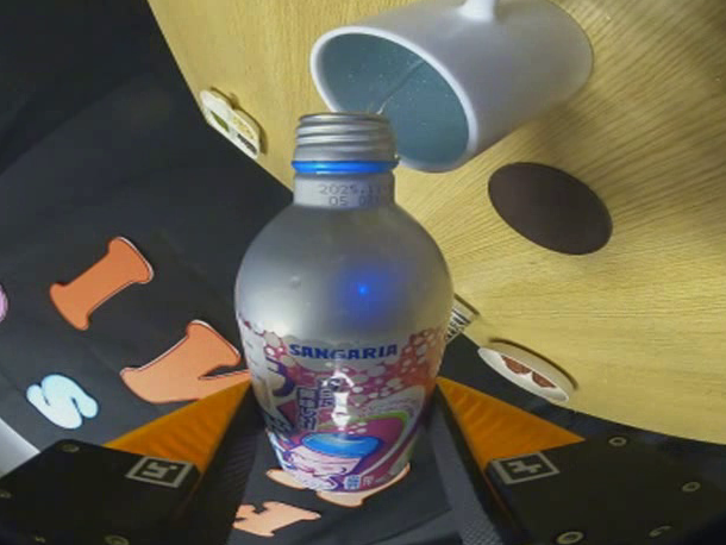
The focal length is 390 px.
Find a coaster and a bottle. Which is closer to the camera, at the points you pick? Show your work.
Coaster: at (549, 207), depth: about 20.5 cm
Bottle: at (343, 318), depth: about 9.3 cm
Depths: 9.3 < 20.5
Answer: bottle
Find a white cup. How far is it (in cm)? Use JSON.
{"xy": [470, 75], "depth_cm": 9.0}
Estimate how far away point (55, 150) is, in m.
0.68
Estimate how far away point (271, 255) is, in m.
0.10
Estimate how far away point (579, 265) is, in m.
0.22
